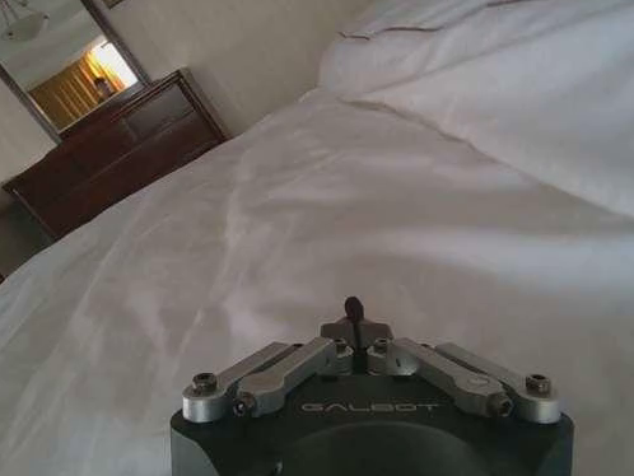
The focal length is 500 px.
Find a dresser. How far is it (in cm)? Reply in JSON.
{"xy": [133, 143], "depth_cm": 280.1}
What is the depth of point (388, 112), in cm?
73.3
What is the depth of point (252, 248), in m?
0.52
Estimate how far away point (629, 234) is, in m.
0.26
